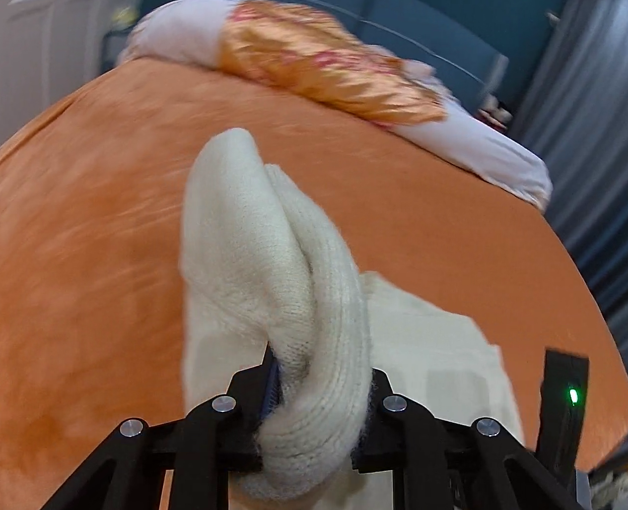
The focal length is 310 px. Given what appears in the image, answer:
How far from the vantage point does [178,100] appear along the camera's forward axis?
586mm

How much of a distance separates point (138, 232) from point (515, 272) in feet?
2.35

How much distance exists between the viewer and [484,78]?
1504mm

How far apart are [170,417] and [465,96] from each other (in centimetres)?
208.0

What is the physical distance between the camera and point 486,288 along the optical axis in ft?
1.62

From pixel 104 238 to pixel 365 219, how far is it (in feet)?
1.25

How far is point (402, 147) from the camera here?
83.4cm

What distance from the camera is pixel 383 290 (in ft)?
1.22

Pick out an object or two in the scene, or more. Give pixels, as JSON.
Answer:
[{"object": "sweater", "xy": [262, 244]}]

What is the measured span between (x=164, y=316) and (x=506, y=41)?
7.680ft

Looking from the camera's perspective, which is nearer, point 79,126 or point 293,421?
point 293,421

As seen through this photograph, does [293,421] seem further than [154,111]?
No

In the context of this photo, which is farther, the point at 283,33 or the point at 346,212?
the point at 283,33

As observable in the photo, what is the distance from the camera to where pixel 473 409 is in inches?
10.64

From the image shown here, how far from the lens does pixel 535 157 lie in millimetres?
1071

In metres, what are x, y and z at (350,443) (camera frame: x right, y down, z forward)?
(0.009, 0.048, 0.067)

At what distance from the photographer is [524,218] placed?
0.91 metres

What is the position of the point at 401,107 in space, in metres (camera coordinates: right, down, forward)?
(0.264, -0.445, 0.828)
